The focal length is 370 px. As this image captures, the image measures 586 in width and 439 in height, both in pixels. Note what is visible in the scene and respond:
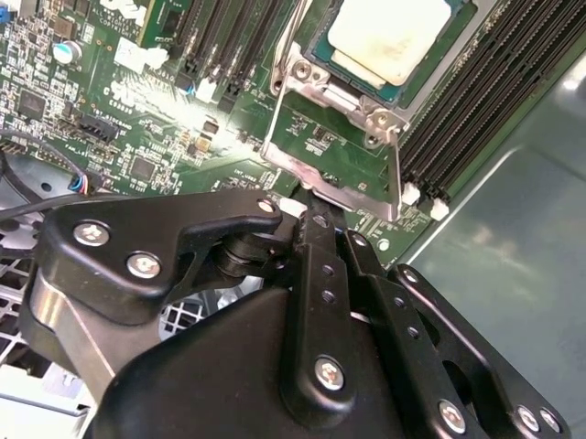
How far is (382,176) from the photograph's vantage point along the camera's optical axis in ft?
0.667

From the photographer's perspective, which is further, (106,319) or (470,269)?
(470,269)

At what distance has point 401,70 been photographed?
16.6cm

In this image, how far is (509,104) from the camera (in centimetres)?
18.2

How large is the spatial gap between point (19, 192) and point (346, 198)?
17.1cm

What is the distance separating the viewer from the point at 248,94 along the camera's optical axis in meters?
0.178

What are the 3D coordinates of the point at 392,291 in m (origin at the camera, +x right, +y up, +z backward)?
(0.027, -0.020, -0.099)

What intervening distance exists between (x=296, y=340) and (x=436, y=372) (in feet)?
0.104

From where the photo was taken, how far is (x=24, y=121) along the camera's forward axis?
181 millimetres

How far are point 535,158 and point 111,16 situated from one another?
0.207 meters

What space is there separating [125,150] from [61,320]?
0.464ft

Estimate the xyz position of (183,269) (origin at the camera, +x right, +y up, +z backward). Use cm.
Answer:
(-2.8, -1.4, -9.6)

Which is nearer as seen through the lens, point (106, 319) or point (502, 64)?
point (106, 319)

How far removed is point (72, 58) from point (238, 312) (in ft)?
0.495

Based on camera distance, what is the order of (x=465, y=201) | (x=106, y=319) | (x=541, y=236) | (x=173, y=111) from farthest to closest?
(x=465, y=201) > (x=173, y=111) > (x=541, y=236) > (x=106, y=319)

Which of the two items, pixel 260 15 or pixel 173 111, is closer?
pixel 260 15

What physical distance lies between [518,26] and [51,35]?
0.693 ft

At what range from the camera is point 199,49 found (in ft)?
0.532

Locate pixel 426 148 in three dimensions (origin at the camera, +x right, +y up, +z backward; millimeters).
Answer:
(71, 37, -192)

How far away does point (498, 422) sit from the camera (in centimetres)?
8.0

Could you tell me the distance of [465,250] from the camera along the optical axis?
191 mm

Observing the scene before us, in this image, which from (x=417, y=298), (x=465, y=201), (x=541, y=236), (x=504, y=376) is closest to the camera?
(x=504, y=376)

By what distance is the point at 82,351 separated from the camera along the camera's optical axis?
0.064 metres
